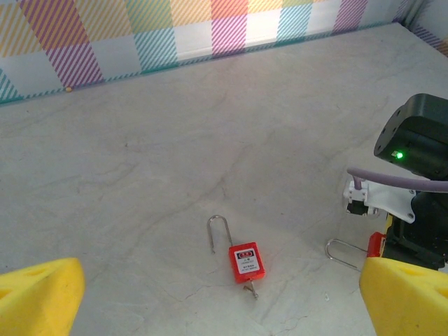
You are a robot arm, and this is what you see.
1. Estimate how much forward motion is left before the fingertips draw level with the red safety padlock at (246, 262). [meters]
0.203 m
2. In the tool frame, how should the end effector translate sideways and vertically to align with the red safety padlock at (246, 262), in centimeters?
3.5 cm to the right, 19.8 cm down
